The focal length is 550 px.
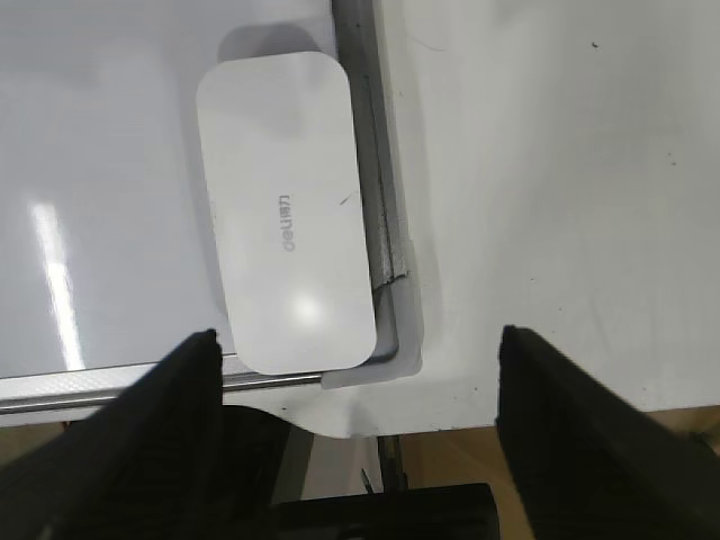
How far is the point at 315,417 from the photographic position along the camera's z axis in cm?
28.5

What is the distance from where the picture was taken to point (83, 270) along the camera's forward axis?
26.7 cm

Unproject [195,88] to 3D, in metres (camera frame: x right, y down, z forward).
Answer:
(-0.076, -0.073, 0.250)

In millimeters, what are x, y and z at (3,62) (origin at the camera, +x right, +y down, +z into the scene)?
(-162, -85, 251)

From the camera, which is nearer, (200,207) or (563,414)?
(563,414)

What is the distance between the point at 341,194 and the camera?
221 millimetres

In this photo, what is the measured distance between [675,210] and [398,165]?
0.429ft

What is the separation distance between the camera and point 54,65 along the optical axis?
251 mm

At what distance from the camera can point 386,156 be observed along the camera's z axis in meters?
0.251

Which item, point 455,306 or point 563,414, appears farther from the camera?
point 455,306

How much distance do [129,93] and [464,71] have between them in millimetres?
152

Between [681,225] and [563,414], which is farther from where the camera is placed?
[681,225]

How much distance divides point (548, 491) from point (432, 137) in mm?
187

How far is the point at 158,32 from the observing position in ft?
0.810

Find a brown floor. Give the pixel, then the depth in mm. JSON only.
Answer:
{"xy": [451, 461], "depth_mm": 318}

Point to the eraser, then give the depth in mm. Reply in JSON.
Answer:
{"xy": [287, 257], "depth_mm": 226}

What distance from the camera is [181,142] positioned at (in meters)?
0.255

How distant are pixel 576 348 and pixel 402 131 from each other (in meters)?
0.137

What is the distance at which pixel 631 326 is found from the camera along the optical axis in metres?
0.271
